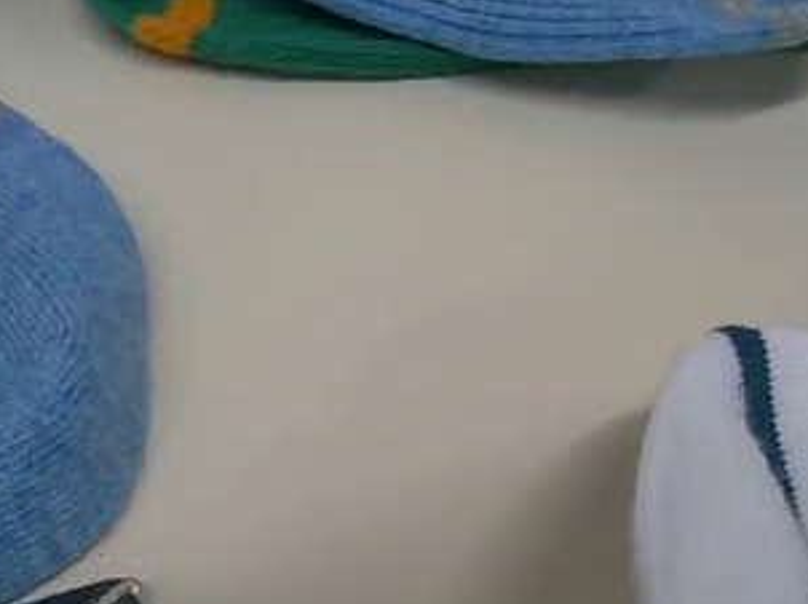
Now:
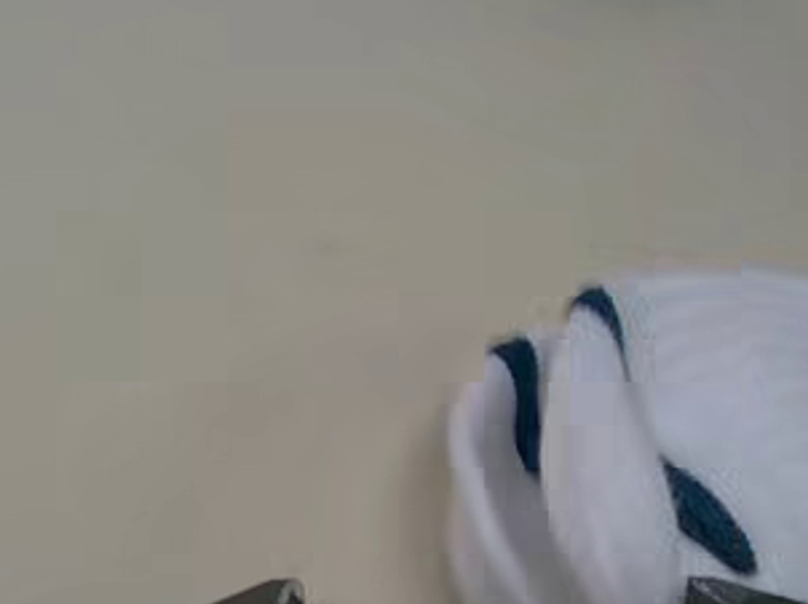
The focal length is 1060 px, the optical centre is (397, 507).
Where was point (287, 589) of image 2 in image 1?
on the gripper
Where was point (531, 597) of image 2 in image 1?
moved
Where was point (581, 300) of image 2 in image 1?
on the gripper
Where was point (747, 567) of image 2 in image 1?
moved
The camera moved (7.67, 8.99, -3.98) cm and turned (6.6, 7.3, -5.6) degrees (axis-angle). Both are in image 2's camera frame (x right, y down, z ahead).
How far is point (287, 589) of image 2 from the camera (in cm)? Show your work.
In image 1: it moves with the camera, so can't triangulate
Depth ~ 10.3 cm
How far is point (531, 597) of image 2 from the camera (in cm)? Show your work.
In image 1: it moved, so can't triangulate
Depth ~ 9.8 cm
